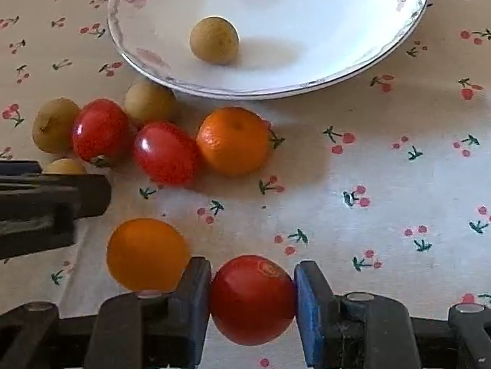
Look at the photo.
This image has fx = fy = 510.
Which horizontal direction in the camera image points from the orange fruit at (232, 137) toward the brown fruit at (51, 131): left or right? left
Which border of the image, right or left, is farther from the brown fruit at (51, 131)? right
With pixel rows counted downward from the top edge, which has the larger row number, the orange fruit at (232, 137) or the small red tomato at (251, 303)? the small red tomato
Someone ordered these by distance from the lens, farthest first: the orange fruit at (232, 137), then the small red tomato at (251, 303). Is that wrong or correct? correct
